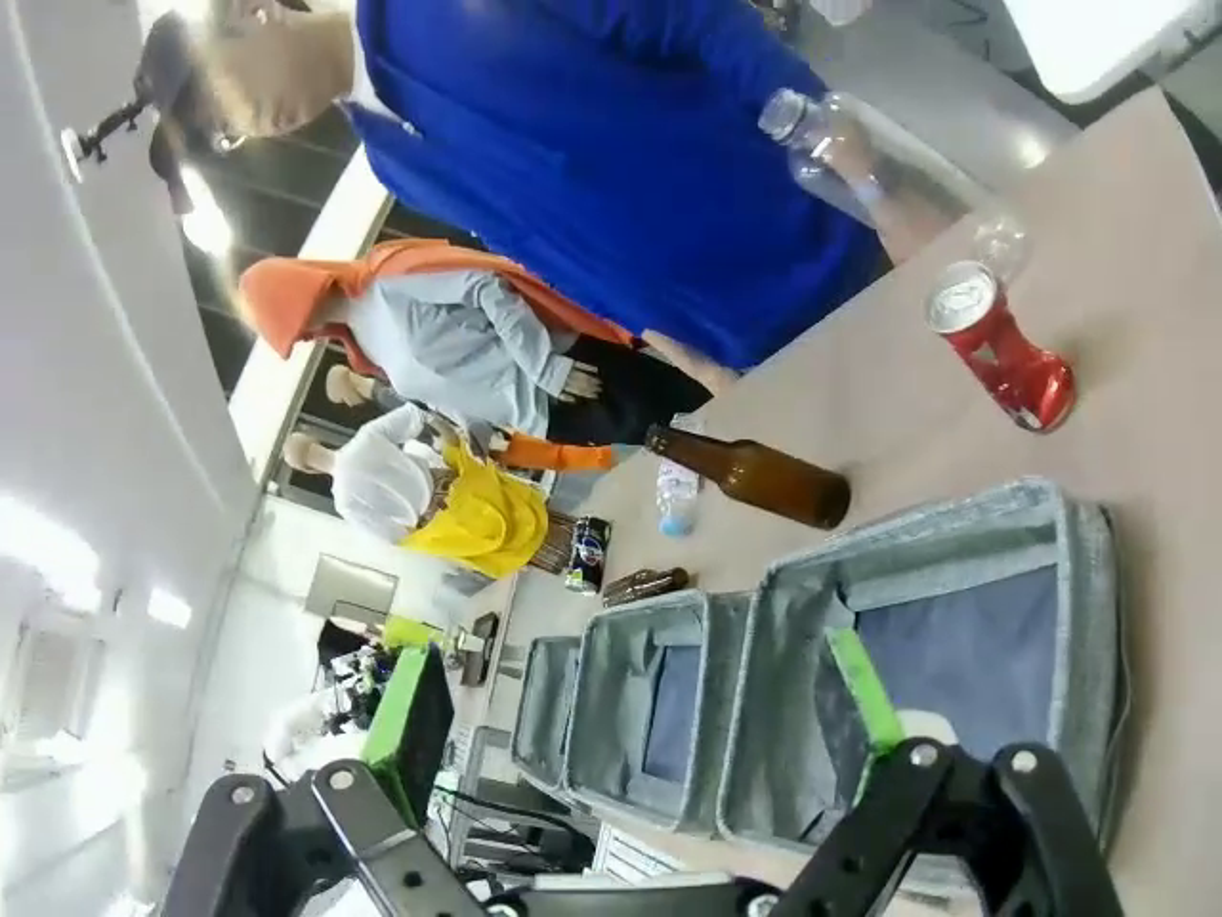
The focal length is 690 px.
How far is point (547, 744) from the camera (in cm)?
107.4
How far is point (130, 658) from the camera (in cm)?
321.1
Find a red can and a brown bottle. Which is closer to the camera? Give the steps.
Red can: at (1028, 381), depth: about 38.3 cm
Brown bottle: at (757, 476), depth: about 57.1 cm
Compare the depths: 38.3 < 57.1
Answer: red can
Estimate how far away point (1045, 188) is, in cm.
44.5
